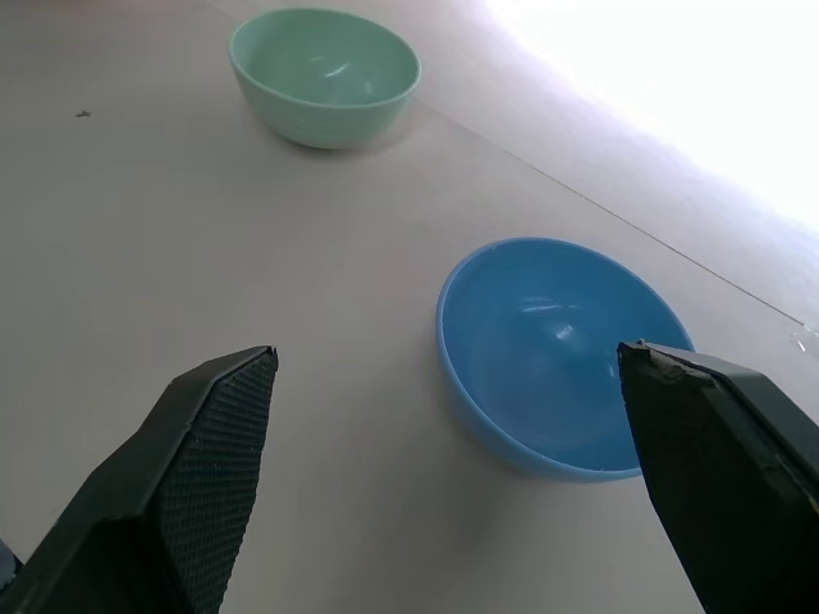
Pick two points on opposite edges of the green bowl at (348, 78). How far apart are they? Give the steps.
Real span ≈ 12.6 cm
Edge pixels: (237, 78), (419, 78)
Span in pixels = 419 − 237 = 182 px
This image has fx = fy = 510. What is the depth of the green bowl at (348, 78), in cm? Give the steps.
Depth = focal length × real span / span in pixels = 510 × 12.6 / 182 = 35.3 cm
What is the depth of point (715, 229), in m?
0.41
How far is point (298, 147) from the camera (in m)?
0.36
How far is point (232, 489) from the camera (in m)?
0.08
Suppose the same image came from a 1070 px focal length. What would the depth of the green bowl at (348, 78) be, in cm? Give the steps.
Depth = focal length × real span / span in pixels = 1070 × 12.6 / 182 = 74.1 cm
